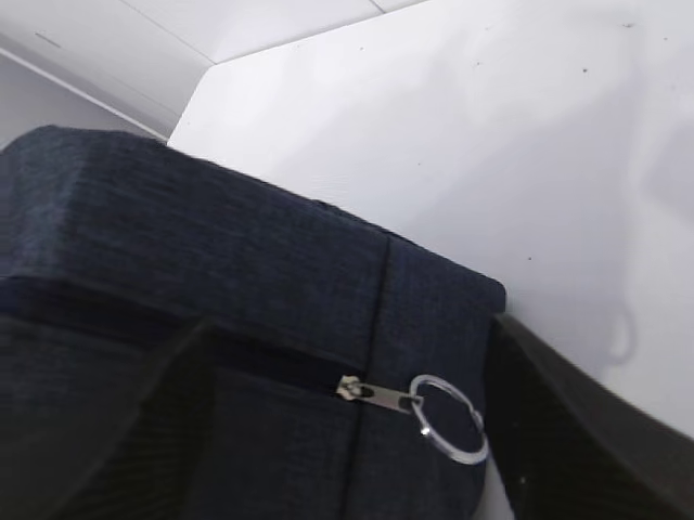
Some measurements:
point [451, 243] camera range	28.2 cm
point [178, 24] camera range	72.0 cm
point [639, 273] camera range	20.2 cm
